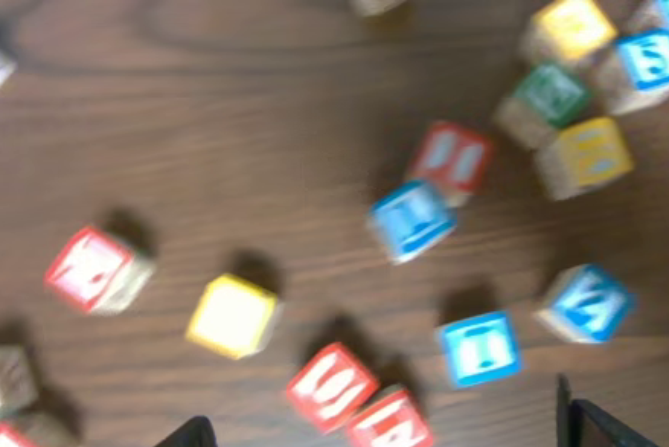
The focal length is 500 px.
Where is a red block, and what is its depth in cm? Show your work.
Location: (334, 383)
Edge pixels: (304, 415), (359, 360)
Size in the image = √((359 − 304)² + (415 − 360)²) = 78 px
True size ≈ 3.7 cm
Depth = focal length × true size ÷ size in the image = 500 × 3.7 ÷ 78 = 23.7 cm
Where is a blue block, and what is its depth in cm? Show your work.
Location: (477, 337)
Edge pixels: (447, 359), (515, 339)
Size in the image = √((515 − 447)² + (359 − 339)²) = 71 px
True size ≈ 3.5 cm
Depth = focal length × true size ÷ size in the image = 500 × 3.5 ÷ 71 = 24.6 cm
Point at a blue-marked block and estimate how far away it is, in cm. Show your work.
Location: (588, 305)
Edge pixels: (554, 283), (616, 328)
Size in the image = √((616 − 554)² + (328 − 283)²) = 77 px
True size ≈ 3.6 cm
Depth = focal length × true size ÷ size in the image = 500 × 3.6 ÷ 77 = 23.4 cm
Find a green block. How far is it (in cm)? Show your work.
Location: (552, 90)
Edge pixels: (530, 74), (579, 113)
Size in the image = √((579 − 530)² + (113 − 74)²) = 63 px
True size ≈ 3.3 cm
Depth = focal length × true size ÷ size in the image = 500 × 3.3 ÷ 63 = 26.2 cm
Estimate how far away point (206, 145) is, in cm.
28.0
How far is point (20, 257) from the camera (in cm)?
27.0
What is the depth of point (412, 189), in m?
0.246
